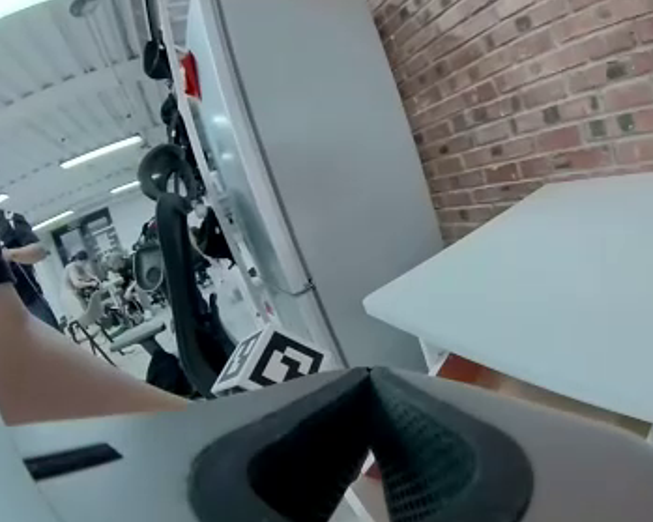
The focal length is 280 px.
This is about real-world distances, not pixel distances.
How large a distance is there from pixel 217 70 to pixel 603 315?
2.662 ft

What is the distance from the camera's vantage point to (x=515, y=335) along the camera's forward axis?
0.205m

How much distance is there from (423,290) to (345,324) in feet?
1.529

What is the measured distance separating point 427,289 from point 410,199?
57.5cm

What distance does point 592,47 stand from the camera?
33.2 cm

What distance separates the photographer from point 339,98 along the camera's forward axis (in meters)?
0.722

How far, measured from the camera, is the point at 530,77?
488 millimetres

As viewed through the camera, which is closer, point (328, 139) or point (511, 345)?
point (511, 345)

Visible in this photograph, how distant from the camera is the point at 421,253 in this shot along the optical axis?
0.891 m

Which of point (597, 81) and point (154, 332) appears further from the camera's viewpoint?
point (154, 332)

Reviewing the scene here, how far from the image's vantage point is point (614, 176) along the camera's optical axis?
0.414 metres

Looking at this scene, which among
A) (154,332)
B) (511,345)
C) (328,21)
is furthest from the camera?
(154,332)

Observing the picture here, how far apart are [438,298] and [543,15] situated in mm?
693

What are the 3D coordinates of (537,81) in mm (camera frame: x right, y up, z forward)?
(497, 425, 477)

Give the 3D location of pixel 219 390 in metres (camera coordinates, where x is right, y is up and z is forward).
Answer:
(-0.094, -0.112, 0.237)

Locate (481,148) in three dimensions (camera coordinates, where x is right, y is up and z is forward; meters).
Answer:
(0.451, 0.326, 0.706)

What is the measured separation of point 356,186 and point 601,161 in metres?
0.630

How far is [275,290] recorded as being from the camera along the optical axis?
2.916 ft

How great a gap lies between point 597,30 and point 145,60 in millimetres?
1548

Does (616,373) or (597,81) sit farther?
(597,81)

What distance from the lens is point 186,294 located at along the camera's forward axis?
0.712 metres

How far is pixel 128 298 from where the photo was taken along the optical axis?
4.090 meters

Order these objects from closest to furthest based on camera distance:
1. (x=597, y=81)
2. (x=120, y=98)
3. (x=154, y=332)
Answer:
(x=597, y=81), (x=154, y=332), (x=120, y=98)
